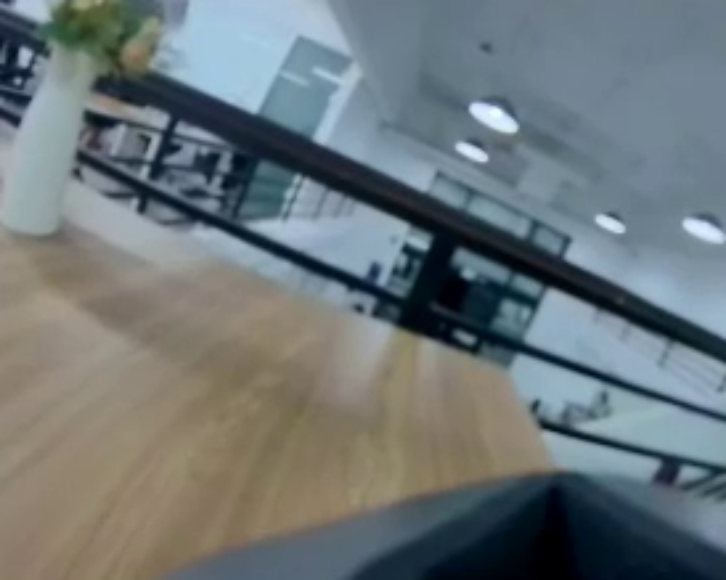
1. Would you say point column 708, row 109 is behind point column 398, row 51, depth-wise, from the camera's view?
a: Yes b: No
b: No
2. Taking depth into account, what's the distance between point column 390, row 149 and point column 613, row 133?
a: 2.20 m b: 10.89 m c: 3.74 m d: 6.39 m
c: 3.74 m
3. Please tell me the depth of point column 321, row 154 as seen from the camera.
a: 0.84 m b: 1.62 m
a: 0.84 m
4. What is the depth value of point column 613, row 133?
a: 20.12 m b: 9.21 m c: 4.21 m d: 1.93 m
c: 4.21 m
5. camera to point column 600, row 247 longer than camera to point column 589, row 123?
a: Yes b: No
a: Yes
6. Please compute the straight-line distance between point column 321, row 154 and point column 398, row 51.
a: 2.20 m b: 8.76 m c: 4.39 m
c: 4.39 m
